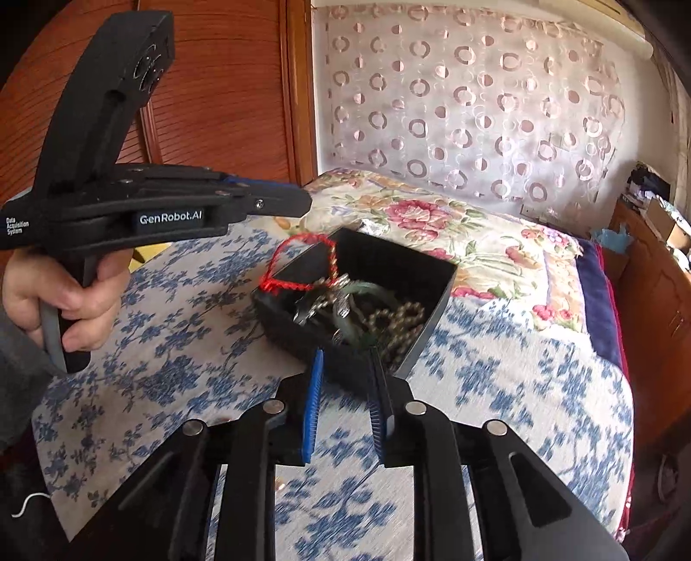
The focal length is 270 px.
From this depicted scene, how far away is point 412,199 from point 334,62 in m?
1.483

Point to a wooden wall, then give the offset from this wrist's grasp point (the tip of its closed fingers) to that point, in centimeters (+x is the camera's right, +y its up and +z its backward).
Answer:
[216, 86], offset (-48.3, 80.8, -56.3)

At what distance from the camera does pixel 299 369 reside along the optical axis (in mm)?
213

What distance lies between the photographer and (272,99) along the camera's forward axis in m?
0.948

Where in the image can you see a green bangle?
[372, 289]

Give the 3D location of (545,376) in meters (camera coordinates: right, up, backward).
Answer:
(0.186, -0.079, -0.185)

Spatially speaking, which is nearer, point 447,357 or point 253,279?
point 447,357

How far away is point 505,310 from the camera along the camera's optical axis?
0.498m

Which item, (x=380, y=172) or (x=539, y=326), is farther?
(x=380, y=172)

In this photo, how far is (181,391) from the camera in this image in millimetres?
192

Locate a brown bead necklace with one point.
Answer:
[397, 315]

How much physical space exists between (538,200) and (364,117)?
144.9 centimetres

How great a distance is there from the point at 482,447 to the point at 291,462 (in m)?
0.055

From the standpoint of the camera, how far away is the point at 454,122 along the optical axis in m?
1.464

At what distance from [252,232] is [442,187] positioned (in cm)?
181.9

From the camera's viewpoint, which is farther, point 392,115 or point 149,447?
point 392,115

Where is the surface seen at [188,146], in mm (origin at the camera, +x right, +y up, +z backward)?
(-556, 516, -729)

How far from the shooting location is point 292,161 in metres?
1.243

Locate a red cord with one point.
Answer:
(298, 267)

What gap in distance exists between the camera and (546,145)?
1188mm

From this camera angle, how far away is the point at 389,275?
0.845 ft

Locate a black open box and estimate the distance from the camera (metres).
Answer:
(406, 263), 0.243 metres

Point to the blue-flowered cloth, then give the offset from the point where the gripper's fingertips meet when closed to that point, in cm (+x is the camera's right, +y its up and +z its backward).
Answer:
(182,328), offset (-17.7, -0.4, -11.9)
